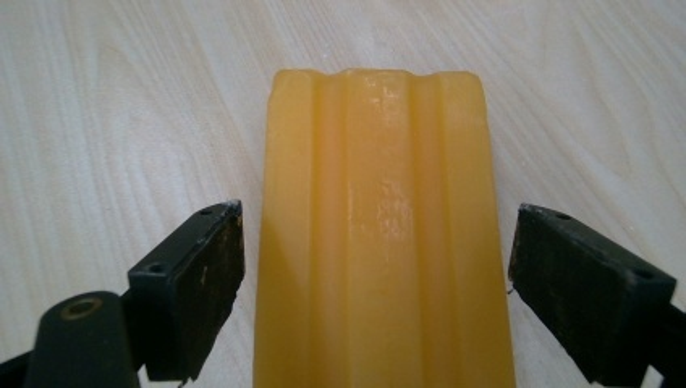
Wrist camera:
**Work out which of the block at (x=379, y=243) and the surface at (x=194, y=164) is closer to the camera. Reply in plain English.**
The nearer one is the block at (x=379, y=243).

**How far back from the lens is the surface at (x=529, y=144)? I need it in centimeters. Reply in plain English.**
The surface at (x=529, y=144) sits about 14.1 centimetres away.

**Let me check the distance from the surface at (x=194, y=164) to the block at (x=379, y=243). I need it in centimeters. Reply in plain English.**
~8.1 centimetres

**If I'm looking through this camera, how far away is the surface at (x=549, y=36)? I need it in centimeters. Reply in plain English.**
About 15.4 centimetres.

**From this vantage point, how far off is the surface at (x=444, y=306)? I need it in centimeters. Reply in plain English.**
The depth is 9.9 centimetres.

